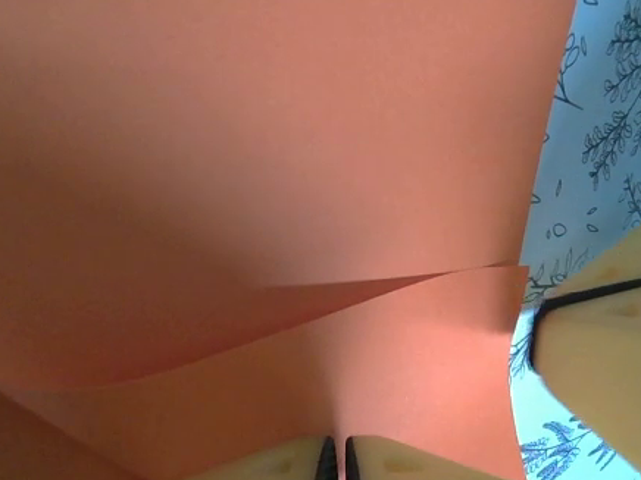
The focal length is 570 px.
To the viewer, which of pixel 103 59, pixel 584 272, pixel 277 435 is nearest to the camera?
pixel 103 59

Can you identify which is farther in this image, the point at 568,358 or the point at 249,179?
the point at 568,358

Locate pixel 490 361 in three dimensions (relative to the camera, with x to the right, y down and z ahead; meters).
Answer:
(0.034, 0.024, 0.113)

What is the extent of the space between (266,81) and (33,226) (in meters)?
0.032

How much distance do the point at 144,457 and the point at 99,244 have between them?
0.029 metres

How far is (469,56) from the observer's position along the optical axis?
9.0 centimetres

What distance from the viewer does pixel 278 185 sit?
0.076 m

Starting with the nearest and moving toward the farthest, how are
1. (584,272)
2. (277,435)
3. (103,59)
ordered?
(103,59) → (277,435) → (584,272)

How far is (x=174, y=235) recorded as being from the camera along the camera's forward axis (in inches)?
2.72

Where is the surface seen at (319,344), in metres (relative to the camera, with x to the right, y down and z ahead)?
(0.000, 0.016, 0.087)

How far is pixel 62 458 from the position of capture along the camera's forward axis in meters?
0.067

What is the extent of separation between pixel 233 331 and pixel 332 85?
36 millimetres

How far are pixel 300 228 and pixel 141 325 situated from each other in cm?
2.5

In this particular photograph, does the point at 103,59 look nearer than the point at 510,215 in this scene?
Yes

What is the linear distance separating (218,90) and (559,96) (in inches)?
2.81

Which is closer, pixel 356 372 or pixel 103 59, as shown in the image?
pixel 103 59

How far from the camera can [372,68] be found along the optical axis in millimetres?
80

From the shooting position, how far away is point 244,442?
0.270ft

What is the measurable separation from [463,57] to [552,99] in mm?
27

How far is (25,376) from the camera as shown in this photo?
0.062 meters

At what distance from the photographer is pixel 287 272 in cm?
8.0

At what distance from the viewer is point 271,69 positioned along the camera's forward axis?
7.1 cm

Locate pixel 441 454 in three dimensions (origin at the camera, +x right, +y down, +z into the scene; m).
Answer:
(0.024, 0.042, 0.110)
